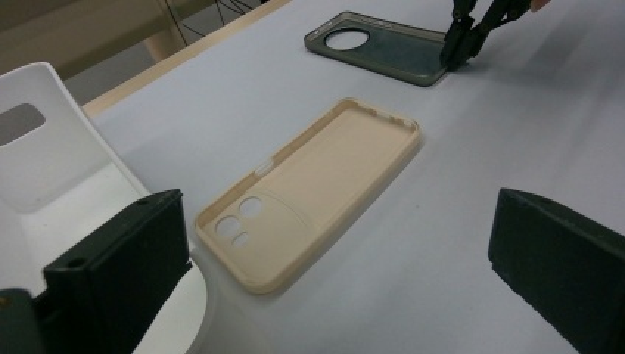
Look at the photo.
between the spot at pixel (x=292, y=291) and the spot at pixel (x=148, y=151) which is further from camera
spot at pixel (x=148, y=151)
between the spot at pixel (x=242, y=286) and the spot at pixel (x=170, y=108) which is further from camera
spot at pixel (x=170, y=108)
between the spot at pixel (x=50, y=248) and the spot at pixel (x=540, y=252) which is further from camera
spot at pixel (x=50, y=248)
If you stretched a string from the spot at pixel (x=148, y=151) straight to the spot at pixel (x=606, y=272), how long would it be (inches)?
12.6
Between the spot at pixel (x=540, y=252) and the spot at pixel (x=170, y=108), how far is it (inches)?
14.0
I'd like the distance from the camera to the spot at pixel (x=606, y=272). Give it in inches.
2.2
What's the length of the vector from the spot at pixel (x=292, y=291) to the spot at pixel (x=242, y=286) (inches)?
1.2
